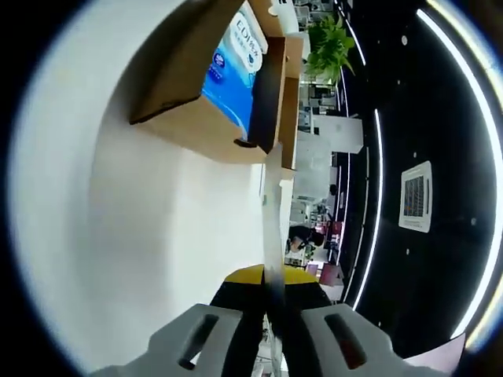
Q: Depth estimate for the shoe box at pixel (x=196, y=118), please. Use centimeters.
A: Around 10.2 cm
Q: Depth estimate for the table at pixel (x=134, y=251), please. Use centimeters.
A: Around 12.2 cm
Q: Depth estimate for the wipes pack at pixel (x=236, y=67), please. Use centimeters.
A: Around 15.6 cm
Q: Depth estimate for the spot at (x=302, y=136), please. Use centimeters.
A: Around 114.8 cm
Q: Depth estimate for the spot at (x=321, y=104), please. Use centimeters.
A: Around 507.7 cm
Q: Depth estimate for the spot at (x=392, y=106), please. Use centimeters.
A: Around 249.0 cm
